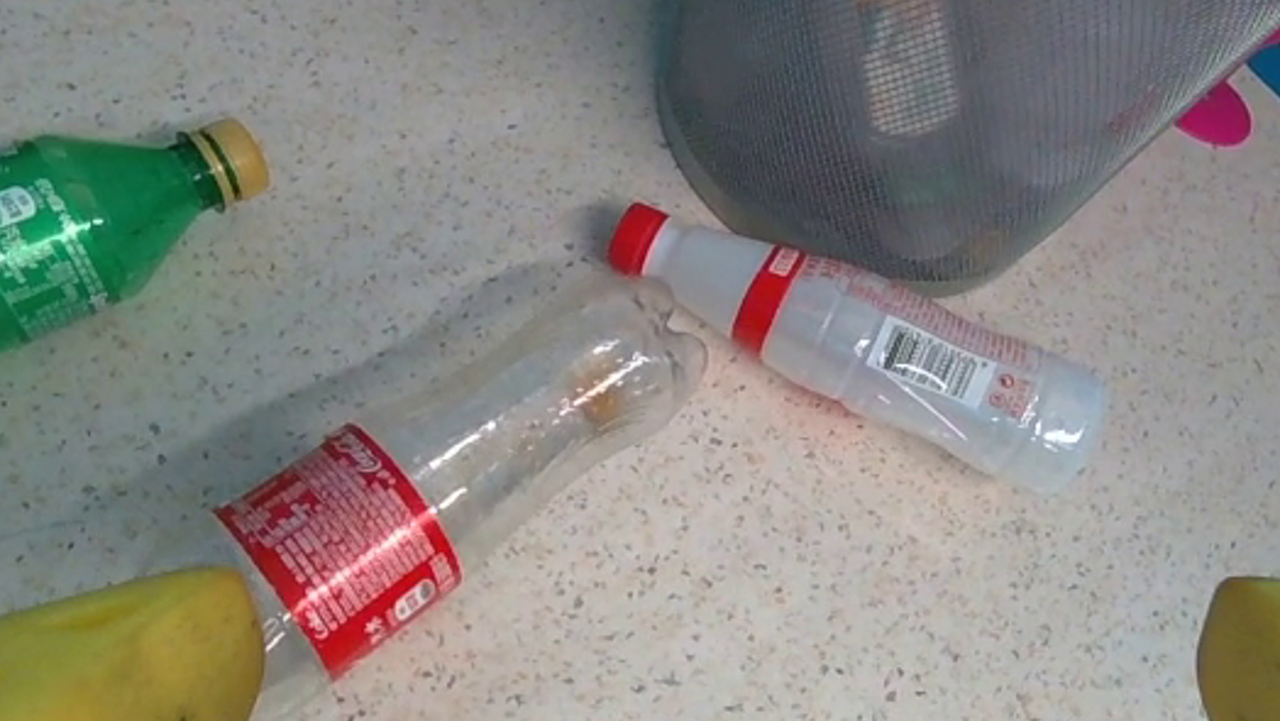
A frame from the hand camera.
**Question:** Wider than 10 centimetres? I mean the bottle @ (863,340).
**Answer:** No.

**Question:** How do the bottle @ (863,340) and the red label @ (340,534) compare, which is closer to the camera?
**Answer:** The red label.

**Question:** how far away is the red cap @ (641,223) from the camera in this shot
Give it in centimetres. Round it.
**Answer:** Approximately 39 centimetres.

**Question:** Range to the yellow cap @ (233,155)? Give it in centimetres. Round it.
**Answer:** Approximately 34 centimetres.

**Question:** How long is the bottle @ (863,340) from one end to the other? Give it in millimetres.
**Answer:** Approximately 202 millimetres.

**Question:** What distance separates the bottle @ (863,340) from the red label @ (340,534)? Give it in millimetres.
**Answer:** Approximately 196 millimetres.

